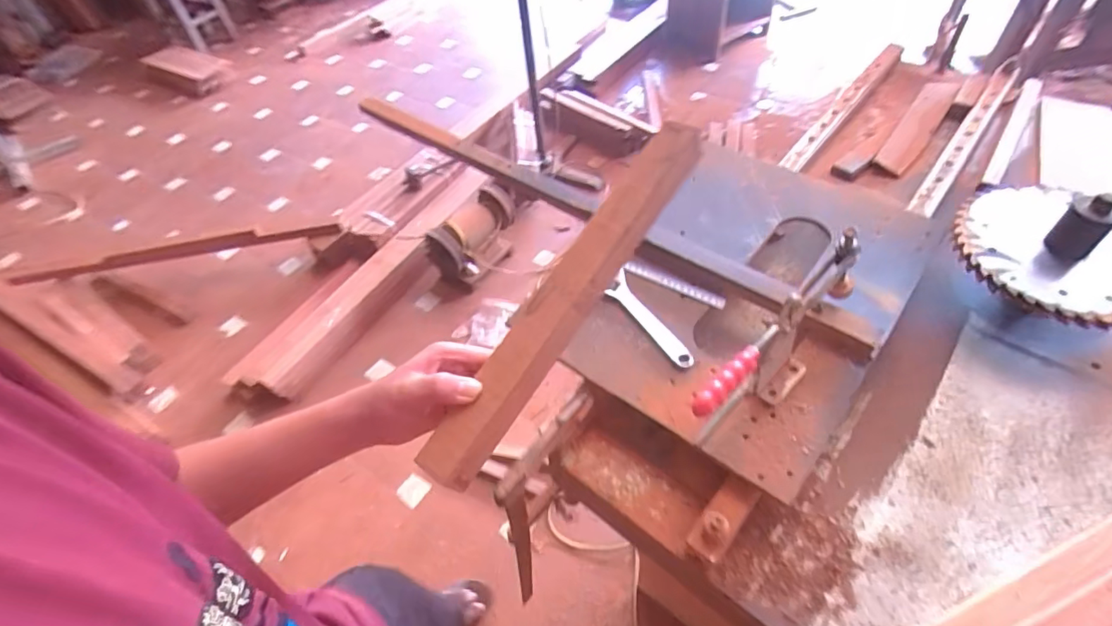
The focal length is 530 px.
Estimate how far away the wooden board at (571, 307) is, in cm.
40.0
